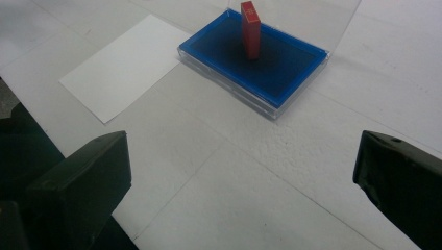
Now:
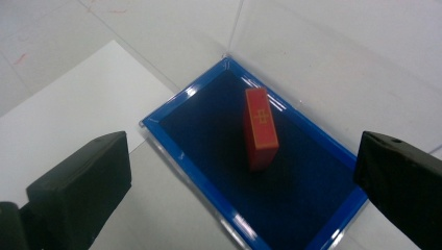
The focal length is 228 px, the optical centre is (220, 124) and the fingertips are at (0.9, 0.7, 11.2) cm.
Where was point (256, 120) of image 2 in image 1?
[247, 13]
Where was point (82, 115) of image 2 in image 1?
[136, 55]
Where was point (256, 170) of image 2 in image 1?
[253, 58]
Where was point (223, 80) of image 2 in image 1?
[227, 22]
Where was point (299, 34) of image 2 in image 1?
out of view
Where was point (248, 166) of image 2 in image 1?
[247, 55]
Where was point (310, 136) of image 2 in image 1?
[283, 40]
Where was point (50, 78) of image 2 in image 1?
[110, 40]
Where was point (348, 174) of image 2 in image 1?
[307, 54]
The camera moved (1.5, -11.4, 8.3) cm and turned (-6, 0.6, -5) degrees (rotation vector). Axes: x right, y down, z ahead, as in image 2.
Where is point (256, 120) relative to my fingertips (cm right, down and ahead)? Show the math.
Same point in image 1: (247, 13)
Lens distortion: small
With the camera's turn undone = (247, 13) rotated by (6, -0.6, 5) degrees = (257, -15)
Shift in y = -15 - 120 = -135 px
Pixels from centre = -15 - 124 = -139 px
Depth = (focal length · move down - pixels from centre · move ahead) / shift = (228 · (-11.4) - (-139) · 8.3) / (-135) = (-2599.2 - (-1153.7)) / (-135) = -1445.5 / (-135) = 10.7 cm
Right of the camera = (x - centre x) · depth / focal length = (256 - 220) · 10.7 / 228 = 1.7 cm
Down from the camera = (y - centre y) · depth / focal length = (120 - 124) · 10.7 / 228 = -0.2 cm
Offset = (right, down, depth) - fingertips = (1.7, -0.2, 10.7) - (0.9, 0.7, 11.2) = (0.8, -0.9, -0.5) cm
Would closing now pinch that exact spot? yes
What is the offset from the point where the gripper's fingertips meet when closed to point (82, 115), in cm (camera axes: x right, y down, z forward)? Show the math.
Same point in image 1: (136, 55)
Lens distortion: small
With the camera's turn undone = (136, 55) rotated by (6, -0.6, 5) degrees = (138, 20)
Shift in y = 20 - 115 = -95 px
Pixels from centre = 20 - 124 = -104 px
Depth = (focal length · move down - pixels from centre · move ahead) / shift = (228 · (-11.4) - (-104) · 8.3) / (-95) = (-2599.2 - (-863.2)) / (-95) = -1736 / (-95) = 18.3 cm
Right of the camera = (x - centre x) · depth / focal length = (82 - 220) · 18.3 / 228 = -11.1 cm
Down from the camera = (y - centre y) · depth / focal length = (115 - 124) · 18.3 / 228 = -0.7 cm
Offset = (right, down, depth) - fingertips = (-11.1, -0.7, 18.3) - (0.9, 0.7, 11.2) = (-12.0, -1.4, 7.1) cm
Would closing now pinch that exact spot? no
